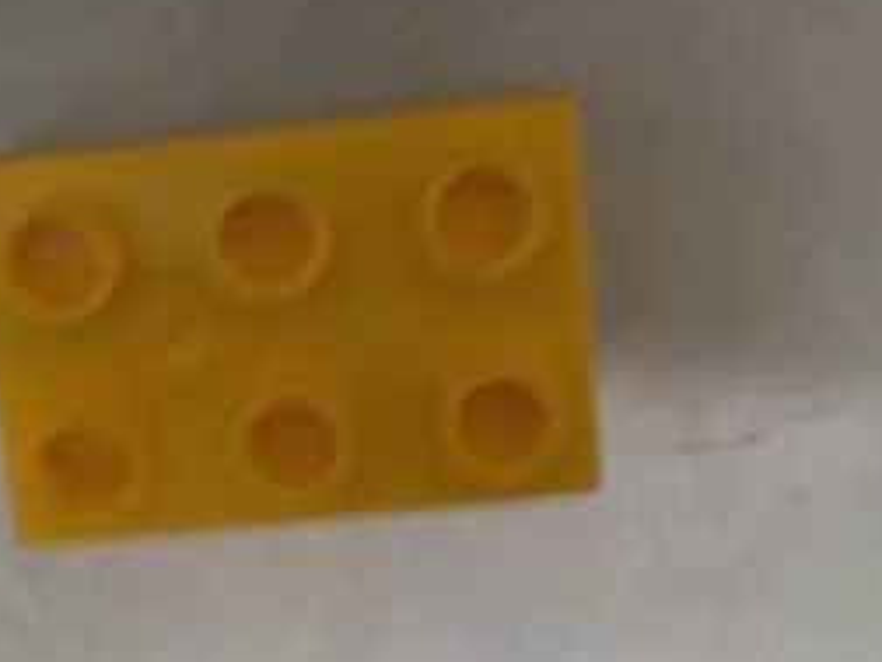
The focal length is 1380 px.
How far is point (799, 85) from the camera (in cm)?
12.1
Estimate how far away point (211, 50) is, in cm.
12.2
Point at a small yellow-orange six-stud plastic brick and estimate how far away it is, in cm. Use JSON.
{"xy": [281, 320], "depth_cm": 10.7}
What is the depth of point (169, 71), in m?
0.123
